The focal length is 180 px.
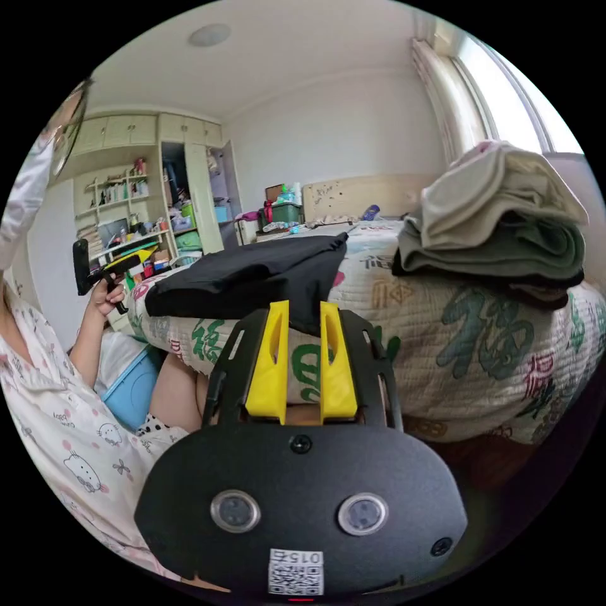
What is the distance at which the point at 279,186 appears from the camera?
3.021 m

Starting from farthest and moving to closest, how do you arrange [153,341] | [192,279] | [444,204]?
[153,341]
[192,279]
[444,204]

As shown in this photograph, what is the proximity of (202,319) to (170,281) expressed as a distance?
8.04 inches

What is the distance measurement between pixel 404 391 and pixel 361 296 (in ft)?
0.574

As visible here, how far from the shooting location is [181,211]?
106.15 inches

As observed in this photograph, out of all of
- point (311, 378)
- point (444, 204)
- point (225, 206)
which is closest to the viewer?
point (444, 204)

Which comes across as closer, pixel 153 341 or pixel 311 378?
pixel 311 378

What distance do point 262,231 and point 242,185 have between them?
5.174 ft

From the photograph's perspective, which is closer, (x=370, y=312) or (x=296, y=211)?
(x=370, y=312)

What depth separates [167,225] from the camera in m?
2.380

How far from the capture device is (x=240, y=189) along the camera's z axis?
10.855 ft

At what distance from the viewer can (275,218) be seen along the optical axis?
2.932 meters

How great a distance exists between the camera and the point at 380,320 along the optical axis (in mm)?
260

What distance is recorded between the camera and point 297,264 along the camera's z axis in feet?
1.255

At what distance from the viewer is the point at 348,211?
9.062 feet

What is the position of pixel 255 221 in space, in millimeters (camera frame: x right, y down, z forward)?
(-961, -1724, 3196)

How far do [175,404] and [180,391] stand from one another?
0.054 meters

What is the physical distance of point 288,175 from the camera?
9.468 feet

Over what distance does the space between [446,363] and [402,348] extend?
7.4 centimetres

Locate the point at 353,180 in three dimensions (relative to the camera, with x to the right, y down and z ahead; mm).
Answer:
(852, -2184, 2521)

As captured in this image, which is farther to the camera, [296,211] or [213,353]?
[296,211]

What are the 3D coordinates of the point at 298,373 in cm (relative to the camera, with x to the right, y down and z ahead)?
(-1.0, 12.4, 32.9)

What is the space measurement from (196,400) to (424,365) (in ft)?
2.342
